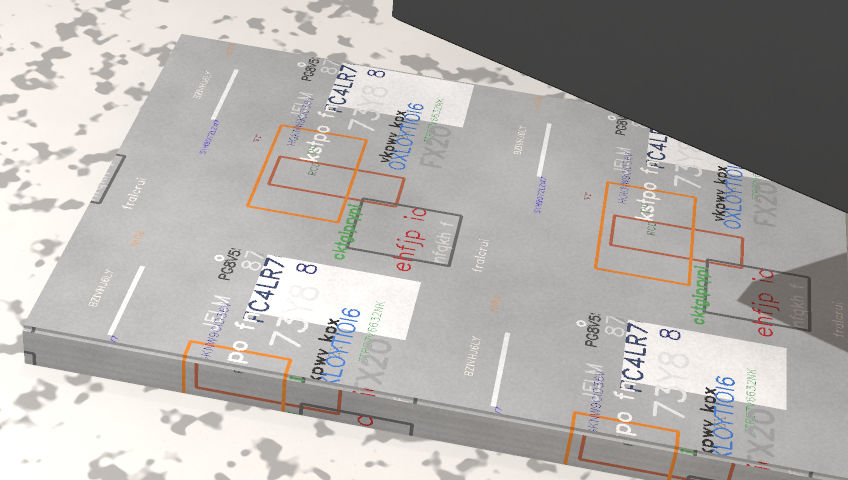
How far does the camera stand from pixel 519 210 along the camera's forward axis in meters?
0.46

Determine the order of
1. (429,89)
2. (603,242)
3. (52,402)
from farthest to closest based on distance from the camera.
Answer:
(429,89) → (603,242) → (52,402)

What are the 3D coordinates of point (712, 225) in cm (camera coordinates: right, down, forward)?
(8.0, -0.4, 46.6)

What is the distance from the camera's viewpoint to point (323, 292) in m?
0.43

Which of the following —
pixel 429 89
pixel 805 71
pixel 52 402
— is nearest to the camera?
pixel 805 71

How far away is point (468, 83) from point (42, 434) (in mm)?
178

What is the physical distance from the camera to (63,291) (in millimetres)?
421

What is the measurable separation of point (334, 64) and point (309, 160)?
0.05m

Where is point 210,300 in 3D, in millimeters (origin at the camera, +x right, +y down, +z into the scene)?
(-53, 15, 424)

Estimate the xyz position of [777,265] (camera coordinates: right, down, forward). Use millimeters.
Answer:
(95, 7, 455)

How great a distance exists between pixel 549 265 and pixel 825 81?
17.3 cm

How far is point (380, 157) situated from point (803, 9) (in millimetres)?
215

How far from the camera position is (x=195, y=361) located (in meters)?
0.41

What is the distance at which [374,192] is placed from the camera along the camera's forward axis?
46.4 centimetres

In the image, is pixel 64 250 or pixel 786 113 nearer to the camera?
pixel 786 113

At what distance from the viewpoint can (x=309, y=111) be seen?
49.1 centimetres

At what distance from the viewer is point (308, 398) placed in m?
0.41

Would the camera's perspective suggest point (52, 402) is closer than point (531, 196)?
Yes

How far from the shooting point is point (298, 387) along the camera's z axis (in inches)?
15.99

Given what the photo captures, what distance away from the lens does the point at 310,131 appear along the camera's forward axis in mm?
484

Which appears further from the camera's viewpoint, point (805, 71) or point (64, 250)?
point (64, 250)

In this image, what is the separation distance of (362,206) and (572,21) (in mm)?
164

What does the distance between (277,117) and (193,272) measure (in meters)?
0.07
